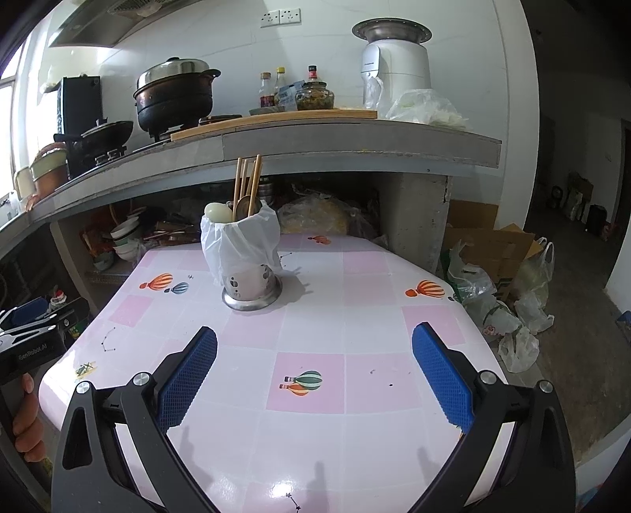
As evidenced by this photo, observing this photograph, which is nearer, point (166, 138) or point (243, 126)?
point (243, 126)

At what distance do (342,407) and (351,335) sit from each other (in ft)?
0.40

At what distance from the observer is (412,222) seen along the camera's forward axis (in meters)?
0.55

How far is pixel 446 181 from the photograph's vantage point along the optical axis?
49.2cm

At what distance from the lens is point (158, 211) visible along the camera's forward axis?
1104mm

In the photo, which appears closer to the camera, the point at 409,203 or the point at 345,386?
the point at 345,386

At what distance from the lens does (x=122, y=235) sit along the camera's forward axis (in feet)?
2.47

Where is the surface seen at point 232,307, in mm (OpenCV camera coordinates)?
(-146, 85, 419)

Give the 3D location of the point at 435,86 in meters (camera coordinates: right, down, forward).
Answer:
(0.529, -0.748, 0.739)

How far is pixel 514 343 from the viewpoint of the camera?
0.72 m

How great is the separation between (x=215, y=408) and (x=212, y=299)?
0.759 ft

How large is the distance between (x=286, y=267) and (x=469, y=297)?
54.9 cm

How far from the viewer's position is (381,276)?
0.48 metres

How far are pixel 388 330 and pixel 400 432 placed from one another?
170 mm

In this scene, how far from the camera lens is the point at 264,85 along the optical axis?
2.522 feet

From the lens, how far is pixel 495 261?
0.79 meters

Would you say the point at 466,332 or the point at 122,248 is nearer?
the point at 466,332

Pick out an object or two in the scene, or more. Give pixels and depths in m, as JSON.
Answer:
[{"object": "pink checked table", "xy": [346, 300], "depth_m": 0.428}, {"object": "cardboard box", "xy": [496, 252], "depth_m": 0.767}, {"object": "white plastic bag", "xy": [240, 240], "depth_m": 0.347}, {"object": "steel utensil holder", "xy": [252, 288], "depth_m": 0.409}]
